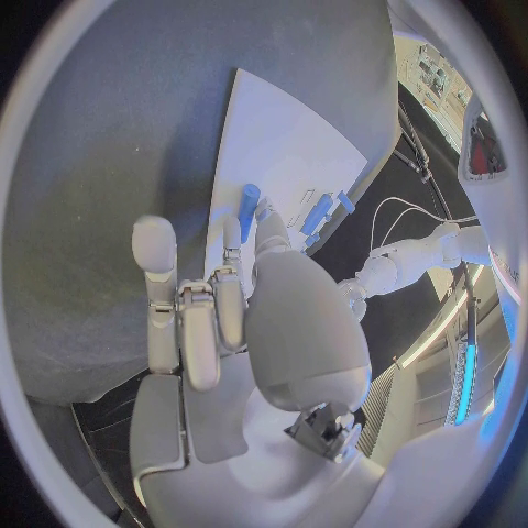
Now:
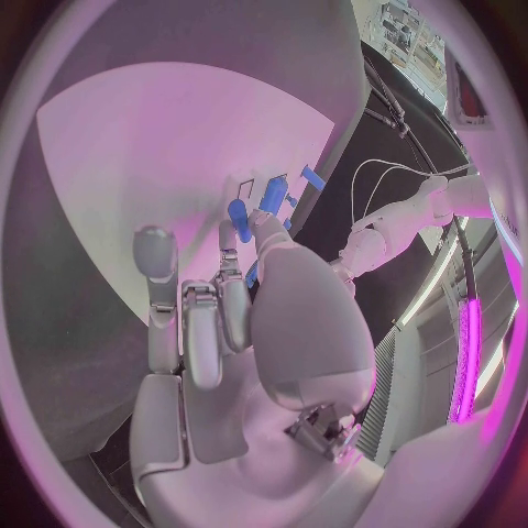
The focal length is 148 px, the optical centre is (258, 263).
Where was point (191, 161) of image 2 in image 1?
[291, 164]
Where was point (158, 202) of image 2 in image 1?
[267, 181]
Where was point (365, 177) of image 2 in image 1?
[386, 213]
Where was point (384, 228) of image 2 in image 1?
[398, 259]
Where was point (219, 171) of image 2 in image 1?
[299, 176]
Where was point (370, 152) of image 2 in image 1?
[393, 190]
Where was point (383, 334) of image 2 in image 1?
[382, 369]
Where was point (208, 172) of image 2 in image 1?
[294, 175]
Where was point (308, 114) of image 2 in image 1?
[352, 152]
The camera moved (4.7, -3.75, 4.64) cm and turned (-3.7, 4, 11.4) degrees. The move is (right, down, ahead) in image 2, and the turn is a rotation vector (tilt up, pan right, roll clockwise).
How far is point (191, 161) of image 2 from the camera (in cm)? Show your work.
Same point in image 1: (291, 164)
Lens distortion: too large to triangulate
Depth ≈ 7.8 cm
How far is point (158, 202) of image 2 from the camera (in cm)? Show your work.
Same point in image 1: (267, 181)
Lens distortion: too large to triangulate
Depth ≈ 7.5 cm
